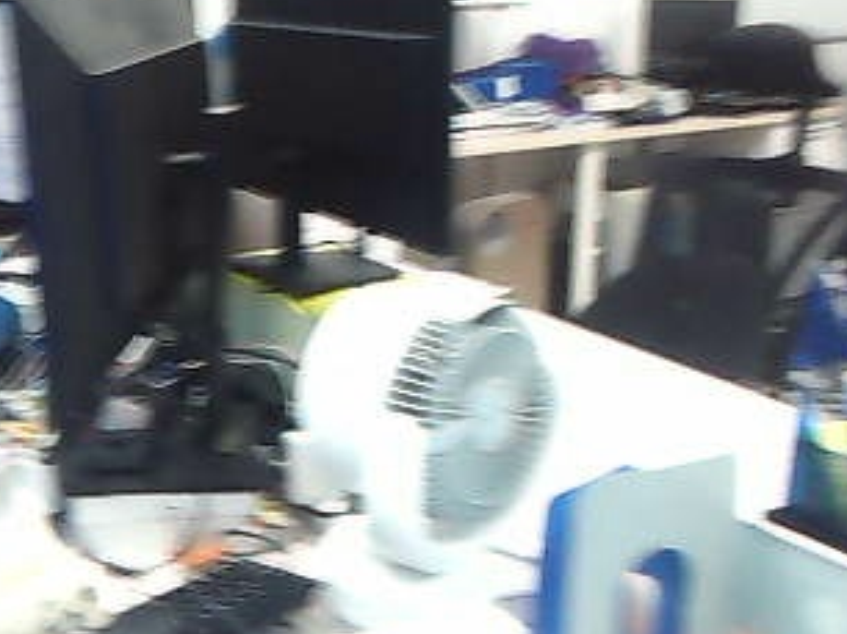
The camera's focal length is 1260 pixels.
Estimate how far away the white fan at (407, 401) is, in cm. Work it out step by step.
Physical size ≈ 25.6 cm
Endpoints: (369, 285), (461, 561)
Size in the image = √((461 - 369)² + (561 - 285)²) = 291 px
Distance from the camera = focal length · physical size / size in the image = 1260 · 25.6 / 291 = 110.8 cm
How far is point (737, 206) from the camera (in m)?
2.375
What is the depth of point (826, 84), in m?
2.201
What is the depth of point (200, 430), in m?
1.368
